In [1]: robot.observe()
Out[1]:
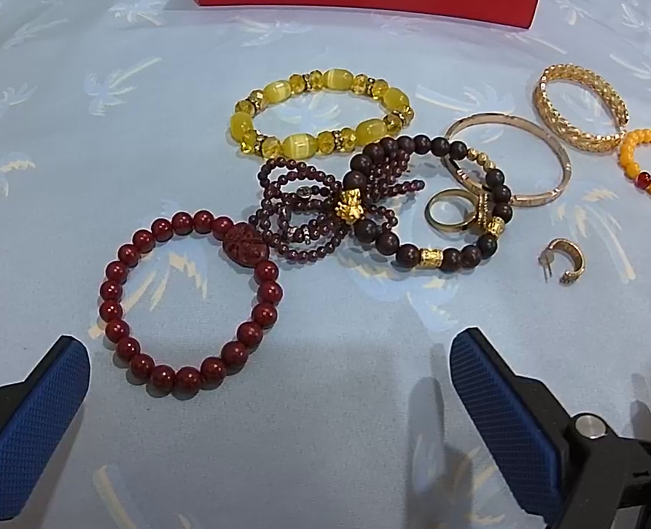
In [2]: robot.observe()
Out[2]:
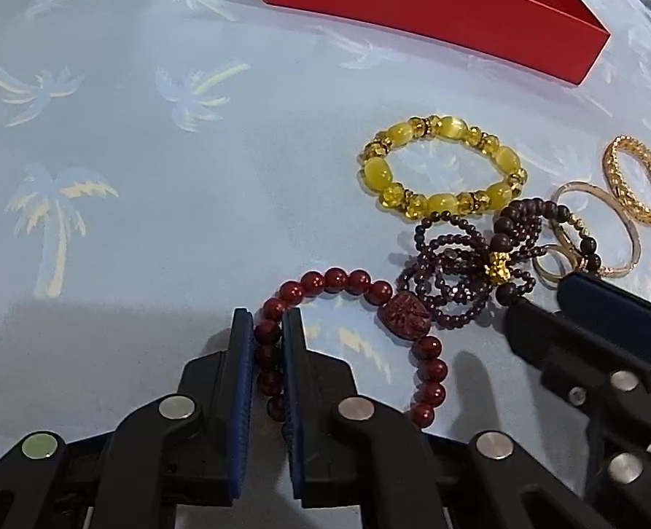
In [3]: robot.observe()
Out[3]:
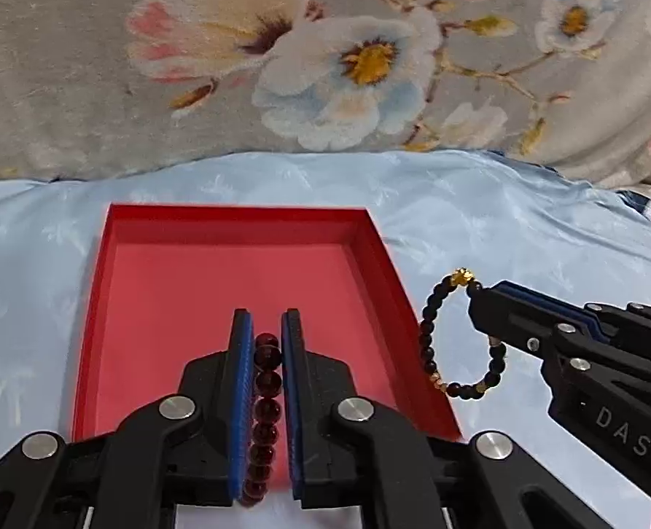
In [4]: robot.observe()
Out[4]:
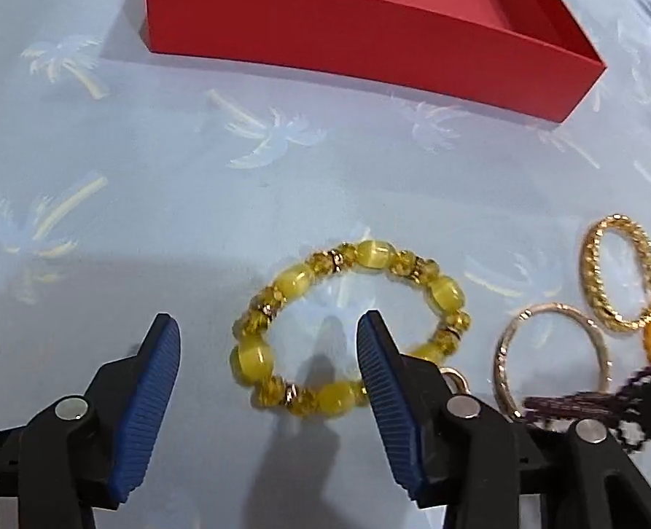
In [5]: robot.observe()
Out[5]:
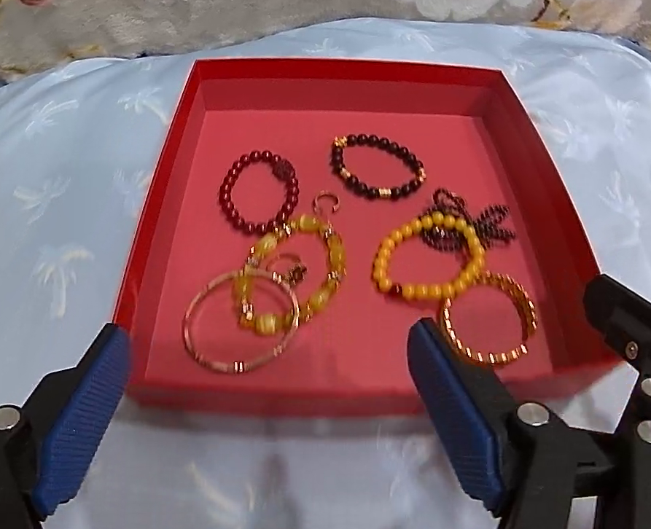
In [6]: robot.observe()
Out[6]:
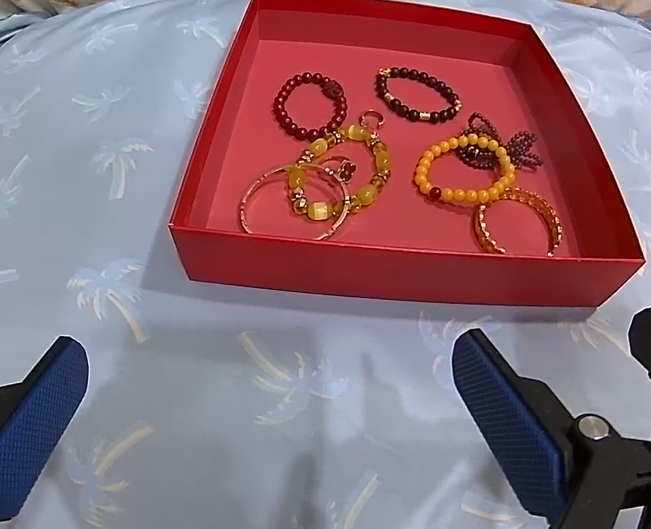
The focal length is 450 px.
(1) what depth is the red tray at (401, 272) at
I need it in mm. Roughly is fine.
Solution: 204
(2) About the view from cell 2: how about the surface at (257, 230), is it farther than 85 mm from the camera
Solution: Yes.
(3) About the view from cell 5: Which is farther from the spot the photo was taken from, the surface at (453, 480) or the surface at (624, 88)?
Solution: surface at (624, 88)
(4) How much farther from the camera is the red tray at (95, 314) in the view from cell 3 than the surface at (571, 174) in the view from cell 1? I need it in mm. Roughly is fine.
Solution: 115
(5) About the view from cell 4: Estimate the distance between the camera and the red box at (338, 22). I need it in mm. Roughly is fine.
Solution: 176
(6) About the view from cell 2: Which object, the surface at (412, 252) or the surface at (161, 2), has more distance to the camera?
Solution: surface at (161, 2)
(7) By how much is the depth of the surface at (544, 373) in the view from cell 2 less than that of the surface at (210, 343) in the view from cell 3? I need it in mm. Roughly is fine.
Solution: 235
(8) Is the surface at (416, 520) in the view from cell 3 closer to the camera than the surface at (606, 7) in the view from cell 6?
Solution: Yes.
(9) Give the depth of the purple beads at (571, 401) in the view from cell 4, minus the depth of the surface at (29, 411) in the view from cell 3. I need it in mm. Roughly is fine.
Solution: -113
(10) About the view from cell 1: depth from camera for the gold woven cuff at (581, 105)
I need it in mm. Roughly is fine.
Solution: 210
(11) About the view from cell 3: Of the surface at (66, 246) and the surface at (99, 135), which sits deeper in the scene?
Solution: surface at (99, 135)
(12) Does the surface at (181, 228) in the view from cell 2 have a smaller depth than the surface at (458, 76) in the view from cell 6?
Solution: Yes.
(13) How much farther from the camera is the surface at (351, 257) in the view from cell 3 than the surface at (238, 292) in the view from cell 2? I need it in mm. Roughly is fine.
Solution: 312
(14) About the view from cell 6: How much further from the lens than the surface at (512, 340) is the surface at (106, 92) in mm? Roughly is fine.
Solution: 77
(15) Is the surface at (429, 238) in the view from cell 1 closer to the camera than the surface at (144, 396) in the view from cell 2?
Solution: No.
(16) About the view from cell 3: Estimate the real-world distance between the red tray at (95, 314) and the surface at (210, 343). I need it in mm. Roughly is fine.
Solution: 94
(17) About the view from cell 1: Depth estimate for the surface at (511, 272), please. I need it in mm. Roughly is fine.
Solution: 152
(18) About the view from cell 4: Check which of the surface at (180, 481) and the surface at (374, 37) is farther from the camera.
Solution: surface at (374, 37)
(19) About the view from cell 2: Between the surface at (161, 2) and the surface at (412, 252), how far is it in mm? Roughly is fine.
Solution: 201
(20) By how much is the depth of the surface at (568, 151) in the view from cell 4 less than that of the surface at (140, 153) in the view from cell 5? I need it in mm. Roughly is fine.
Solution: 73
